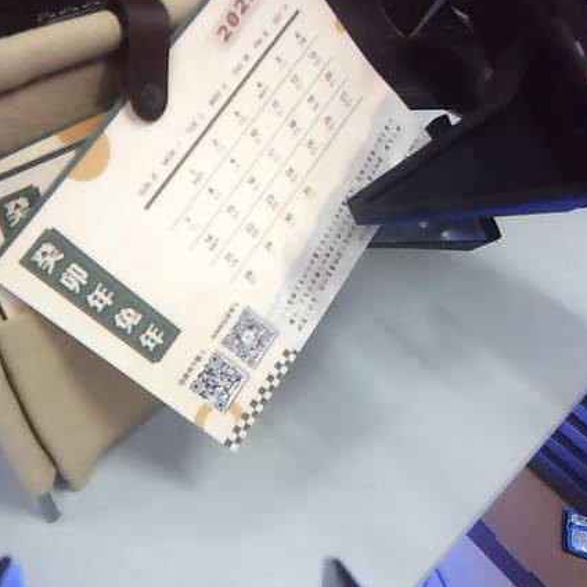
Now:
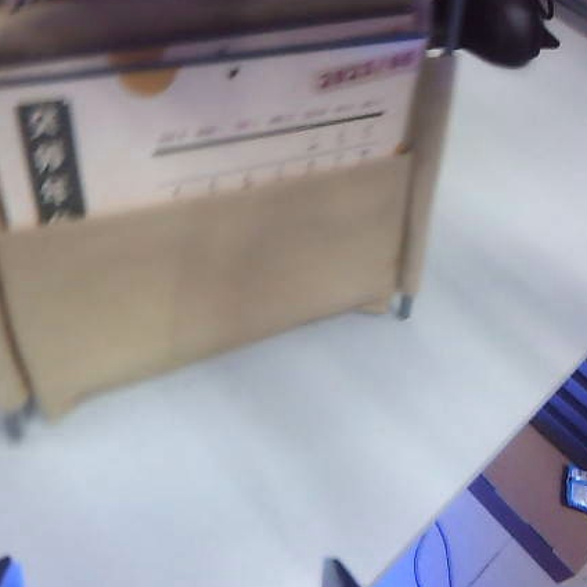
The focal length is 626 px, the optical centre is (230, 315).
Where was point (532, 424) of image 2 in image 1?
[530, 468]
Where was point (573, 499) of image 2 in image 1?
[574, 545]
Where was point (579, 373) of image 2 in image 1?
[575, 416]
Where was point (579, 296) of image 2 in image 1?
[564, 349]
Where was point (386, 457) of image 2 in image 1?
[379, 512]
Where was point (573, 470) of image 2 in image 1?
[573, 515]
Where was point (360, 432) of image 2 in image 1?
[353, 487]
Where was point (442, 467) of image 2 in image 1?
[434, 522]
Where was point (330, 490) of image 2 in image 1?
[323, 547]
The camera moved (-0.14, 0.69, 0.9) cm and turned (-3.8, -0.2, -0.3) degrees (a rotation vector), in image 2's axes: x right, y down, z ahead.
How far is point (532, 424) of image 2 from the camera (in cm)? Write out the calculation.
Same point in image 1: (530, 468)
Lens distortion: small
With the camera's turn undone = (530, 468) rotated by (3.8, 0.2, 0.3) degrees = (528, 426)
Disparity in x = 528 − 532 = -4 px, too small to triangulate
Estimated depth ≈ 121.2 cm
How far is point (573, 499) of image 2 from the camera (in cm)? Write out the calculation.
Same point in image 1: (574, 545)
Lens distortion: small
With the camera's turn undone = (574, 545) rotated by (3.8, 0.2, 0.3) degrees = (568, 501)
Disparity in x = 568 − 573 = -5 px, too small to triangulate
Estimated depth ≈ 108.7 cm
